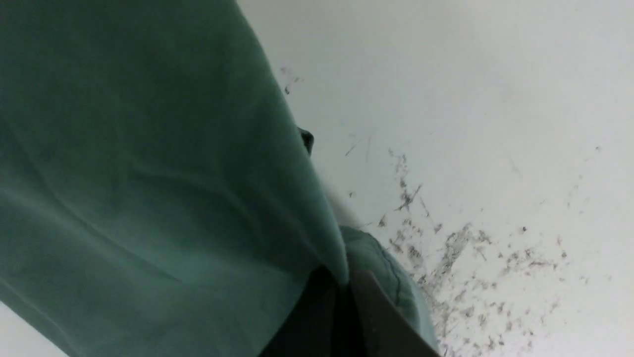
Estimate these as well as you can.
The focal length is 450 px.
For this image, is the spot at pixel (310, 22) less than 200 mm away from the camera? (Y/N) N
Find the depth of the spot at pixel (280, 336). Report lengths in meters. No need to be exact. around 0.08 m
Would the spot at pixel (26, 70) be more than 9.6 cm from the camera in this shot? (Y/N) Y
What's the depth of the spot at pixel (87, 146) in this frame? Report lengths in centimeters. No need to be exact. around 24 cm
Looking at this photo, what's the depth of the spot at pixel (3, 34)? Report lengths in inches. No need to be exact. around 9 in
